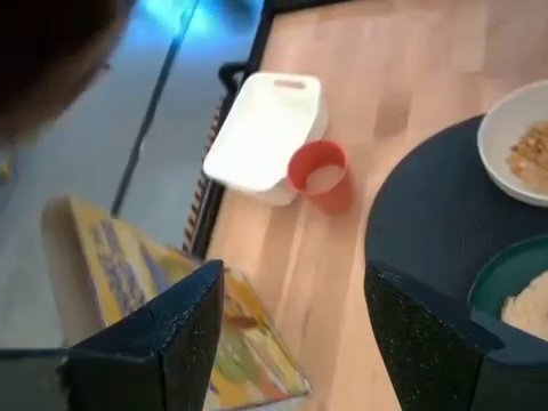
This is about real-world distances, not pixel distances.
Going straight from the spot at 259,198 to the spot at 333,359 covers 255 millimetres.
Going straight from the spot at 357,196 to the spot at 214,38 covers 2079 millimetres.
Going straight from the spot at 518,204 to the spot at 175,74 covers 2202 millimetres.
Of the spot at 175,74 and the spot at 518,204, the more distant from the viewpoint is the spot at 175,74.
